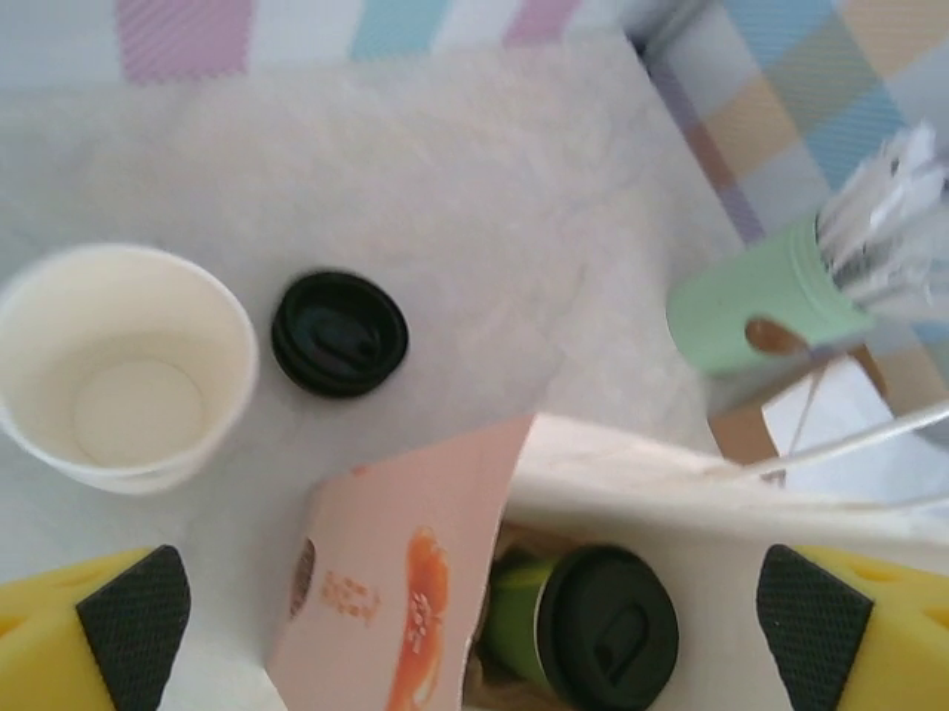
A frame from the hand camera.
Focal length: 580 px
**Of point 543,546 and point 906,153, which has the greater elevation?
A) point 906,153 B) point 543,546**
A)

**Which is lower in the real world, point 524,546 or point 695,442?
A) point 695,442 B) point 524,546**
A)

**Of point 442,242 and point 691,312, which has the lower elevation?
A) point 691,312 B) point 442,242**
B)

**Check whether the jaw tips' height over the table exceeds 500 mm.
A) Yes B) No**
B)

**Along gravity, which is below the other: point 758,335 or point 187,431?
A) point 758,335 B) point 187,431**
B)

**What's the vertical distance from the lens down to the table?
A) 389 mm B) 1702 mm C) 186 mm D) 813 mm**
A)

